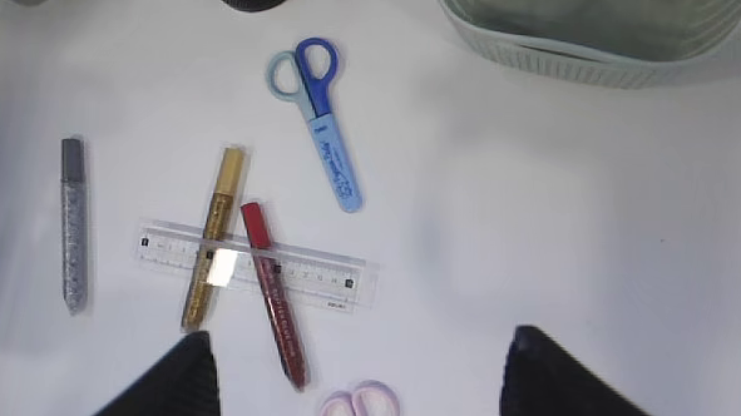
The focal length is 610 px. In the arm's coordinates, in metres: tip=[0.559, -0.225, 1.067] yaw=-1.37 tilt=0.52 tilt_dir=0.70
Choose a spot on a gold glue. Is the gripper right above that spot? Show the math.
Gold glue: at (212, 234)
Spot straight below the gripper: (461, 266)
Error right in the picture ~ -0.168 m
Error up in the picture ~ 0.020 m
Picture right, in the arm's axes = (cos(yaw), sin(yaw)) = (cos(-1.37), sin(-1.37)) = (0.199, -0.980)
Picture up, in the arm's axes = (-sin(yaw), cos(yaw)) = (0.980, 0.199)
Move = error right * picture right + error up * picture up = -0.168 * (0.199, -0.980) + 0.020 * (0.980, 0.199) = (-0.014, 0.169) m
Target = tip + move = (0.559, -0.225) + (-0.014, 0.169) = (0.545, -0.056) m
Length of the move = sqrt((-0.014)**2 + 0.169**2) = 0.170 m
Lined up (within 0.02 m)? 0.170 >= 0.02, so no
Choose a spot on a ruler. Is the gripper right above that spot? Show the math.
Ruler: at (253, 263)
Spot straight below the gripper: (461, 266)
Error right in the picture ~ -0.139 m
Error up in the picture ~ 0.001 m
Picture right, in the arm's axes = (cos(yaw), sin(yaw)) = (cos(-1.37), sin(-1.37)) = (0.199, -0.980)
Picture up, in the arm's axes = (-sin(yaw), cos(yaw)) = (0.980, 0.199)
Move = error right * picture right + error up * picture up = -0.139 * (0.199, -0.980) + 0.001 * (0.980, 0.199) = (-0.027, 0.136) m
Target = tip + move = (0.559, -0.225) + (-0.027, 0.136) = (0.532, -0.089) m
Length of the move = sqrt((-0.027)**2 + 0.136**2) = 0.139 m
Lined up (within 0.02 m)? 0.139 >= 0.02, so no
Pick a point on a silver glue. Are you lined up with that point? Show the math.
Silver glue: at (70, 222)
Spot straight below the gripper: (461, 266)
Error right in the picture ~ -0.284 m
Error up in the picture ~ 0.029 m
Picture right, in the arm's axes = (cos(yaw), sin(yaw)) = (cos(-1.37), sin(-1.37)) = (0.199, -0.980)
Picture up, in the arm's axes = (-sin(yaw), cos(yaw)) = (0.980, 0.199)
Move = error right * picture right + error up * picture up = -0.284 * (0.199, -0.980) + 0.029 * (0.980, 0.199) = (-0.028, 0.284) m
Target = tip + move = (0.559, -0.225) + (-0.028, 0.284) = (0.531, 0.059) m
Length of the move = sqrt((-0.028)**2 + 0.284**2) = 0.285 m
Lined up (within 0.02 m)? 0.285 >= 0.02, so no
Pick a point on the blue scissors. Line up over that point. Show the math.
Blue scissors: at (324, 122)
Spot straight below the gripper: (461, 266)
Error right in the picture ~ -0.091 m
Error up in the picture ~ 0.096 m
Picture right, in the arm's axes = (cos(yaw), sin(yaw)) = (cos(-1.37), sin(-1.37)) = (0.199, -0.980)
Picture up, in the arm's axes = (-sin(yaw), cos(yaw)) = (0.980, 0.199)
Move = error right * picture right + error up * picture up = -0.091 * (0.199, -0.980) + 0.096 * (0.980, 0.199) = (0.076, 0.108) m
Target = tip + move = (0.559, -0.225) + (0.076, 0.108) = (0.635, -0.117) m
Length of the move = sqrt(0.076**2 + 0.108**2) = 0.132 m
Lined up already (within 0.02 m)? 0.132 >= 0.02, so no
